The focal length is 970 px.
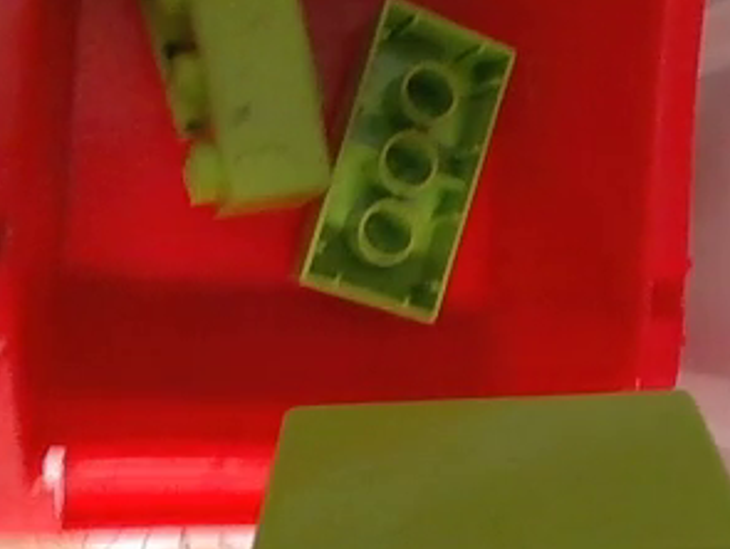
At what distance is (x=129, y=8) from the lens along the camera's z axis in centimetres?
22.3

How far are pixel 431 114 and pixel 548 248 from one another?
42 mm

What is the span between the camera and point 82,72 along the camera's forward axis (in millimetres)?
221

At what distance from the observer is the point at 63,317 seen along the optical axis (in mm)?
217

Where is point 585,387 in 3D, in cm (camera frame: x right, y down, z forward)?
(4.3, 2.2, 18.4)

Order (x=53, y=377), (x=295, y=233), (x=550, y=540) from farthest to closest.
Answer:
(x=295, y=233) > (x=53, y=377) > (x=550, y=540)

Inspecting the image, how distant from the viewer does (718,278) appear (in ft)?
0.678

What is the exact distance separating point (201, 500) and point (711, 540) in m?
0.147

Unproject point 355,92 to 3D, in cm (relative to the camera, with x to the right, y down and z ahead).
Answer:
(-0.2, -3.9, 21.4)

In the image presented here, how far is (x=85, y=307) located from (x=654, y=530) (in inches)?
7.03

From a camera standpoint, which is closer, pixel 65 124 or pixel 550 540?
pixel 550 540

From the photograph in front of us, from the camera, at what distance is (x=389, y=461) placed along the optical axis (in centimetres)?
6.9

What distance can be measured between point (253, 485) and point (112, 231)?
68mm

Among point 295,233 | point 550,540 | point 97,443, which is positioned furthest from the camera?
point 295,233

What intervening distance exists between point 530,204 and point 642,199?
1.64 inches

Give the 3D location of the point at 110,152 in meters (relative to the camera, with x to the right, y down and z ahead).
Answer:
(-0.055, -0.026, 0.221)

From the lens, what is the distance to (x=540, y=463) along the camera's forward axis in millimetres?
67

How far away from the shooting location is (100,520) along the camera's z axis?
0.612ft

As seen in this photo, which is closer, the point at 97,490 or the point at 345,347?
the point at 97,490

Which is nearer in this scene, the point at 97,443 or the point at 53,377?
the point at 97,443

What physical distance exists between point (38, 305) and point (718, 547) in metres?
0.147

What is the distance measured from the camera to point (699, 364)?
20.8 centimetres

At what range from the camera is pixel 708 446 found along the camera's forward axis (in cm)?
6.7
